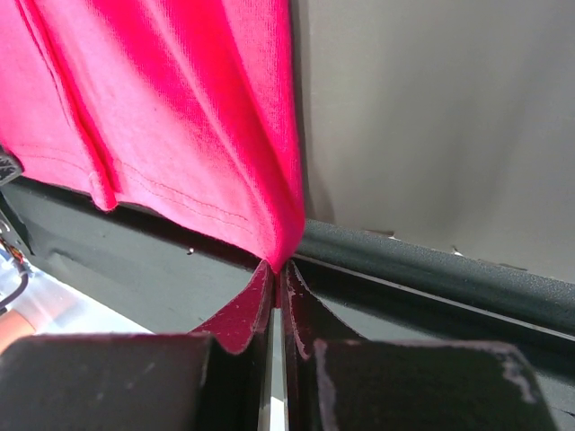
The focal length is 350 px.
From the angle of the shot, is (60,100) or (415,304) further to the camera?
(60,100)

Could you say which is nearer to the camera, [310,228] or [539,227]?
[539,227]

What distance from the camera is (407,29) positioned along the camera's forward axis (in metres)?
0.081

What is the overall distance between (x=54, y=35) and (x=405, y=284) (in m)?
0.173

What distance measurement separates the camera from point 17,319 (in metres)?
0.642

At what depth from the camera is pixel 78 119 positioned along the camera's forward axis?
0.527ft

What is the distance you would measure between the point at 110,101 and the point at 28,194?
188 millimetres

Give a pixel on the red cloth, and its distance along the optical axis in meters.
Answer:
(180, 108), 0.123 meters

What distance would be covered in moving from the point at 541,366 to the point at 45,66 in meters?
0.229

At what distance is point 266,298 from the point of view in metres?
0.101

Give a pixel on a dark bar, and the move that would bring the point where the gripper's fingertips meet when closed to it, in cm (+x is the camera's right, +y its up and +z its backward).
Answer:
[431,270], offset (5.7, 0.1, 1.9)

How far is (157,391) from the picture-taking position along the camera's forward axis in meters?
0.030

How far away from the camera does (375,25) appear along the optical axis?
8.4 centimetres

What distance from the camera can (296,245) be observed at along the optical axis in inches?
5.18

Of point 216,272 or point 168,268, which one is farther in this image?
point 168,268

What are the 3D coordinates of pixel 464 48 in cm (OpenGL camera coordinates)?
(3.9, 3.8, -7.7)

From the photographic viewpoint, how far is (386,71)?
0.291 ft

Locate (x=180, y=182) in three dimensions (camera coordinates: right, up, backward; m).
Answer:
(-0.045, 0.015, -0.149)

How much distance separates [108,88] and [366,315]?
140mm
